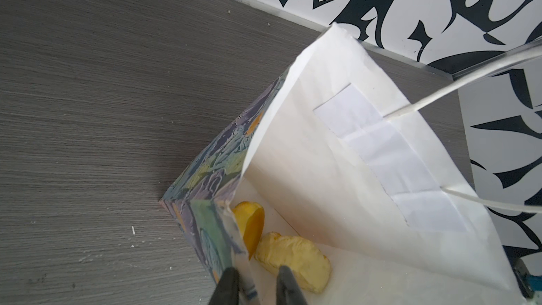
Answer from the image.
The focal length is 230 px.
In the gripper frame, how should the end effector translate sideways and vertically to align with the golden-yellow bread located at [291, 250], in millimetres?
right: 44 millimeters / down: 109 millimeters
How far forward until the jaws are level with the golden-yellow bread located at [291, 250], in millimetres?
112 millimeters
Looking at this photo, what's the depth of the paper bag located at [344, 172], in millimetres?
195 millimeters
